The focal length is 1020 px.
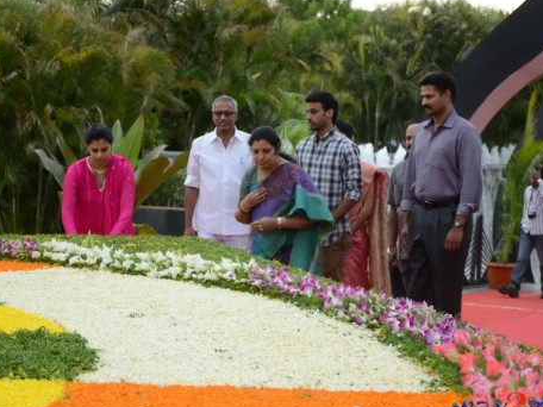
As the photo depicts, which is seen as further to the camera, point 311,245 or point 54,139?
point 54,139

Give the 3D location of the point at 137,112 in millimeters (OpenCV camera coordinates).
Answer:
(-1731, -1177, 13185)

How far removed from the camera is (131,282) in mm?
5713

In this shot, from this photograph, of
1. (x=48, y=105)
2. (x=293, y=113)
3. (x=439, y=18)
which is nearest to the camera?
(x=48, y=105)

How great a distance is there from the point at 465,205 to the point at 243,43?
754 inches

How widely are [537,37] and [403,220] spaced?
7900mm

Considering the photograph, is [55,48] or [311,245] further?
[55,48]

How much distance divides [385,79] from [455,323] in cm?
3355

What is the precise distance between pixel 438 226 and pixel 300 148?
1379mm

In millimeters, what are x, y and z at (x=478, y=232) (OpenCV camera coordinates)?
(2827, 399, 13992)

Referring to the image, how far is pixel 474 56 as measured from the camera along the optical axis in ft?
45.7

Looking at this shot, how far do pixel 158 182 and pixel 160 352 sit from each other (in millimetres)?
6874

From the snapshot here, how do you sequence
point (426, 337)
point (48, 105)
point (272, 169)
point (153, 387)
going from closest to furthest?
1. point (153, 387)
2. point (426, 337)
3. point (272, 169)
4. point (48, 105)

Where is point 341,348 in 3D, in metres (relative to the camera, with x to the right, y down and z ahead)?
(0.28, 0.59, 4.16)

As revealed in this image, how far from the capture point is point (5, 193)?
12.2 metres

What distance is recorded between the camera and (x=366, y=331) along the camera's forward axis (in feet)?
14.8

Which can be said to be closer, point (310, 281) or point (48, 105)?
point (310, 281)

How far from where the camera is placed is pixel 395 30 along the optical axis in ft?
127

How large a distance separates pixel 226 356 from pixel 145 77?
9.69 metres

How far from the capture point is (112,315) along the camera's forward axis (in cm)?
473

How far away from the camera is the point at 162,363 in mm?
3806

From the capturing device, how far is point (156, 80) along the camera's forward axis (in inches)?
561

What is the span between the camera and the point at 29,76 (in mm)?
11678
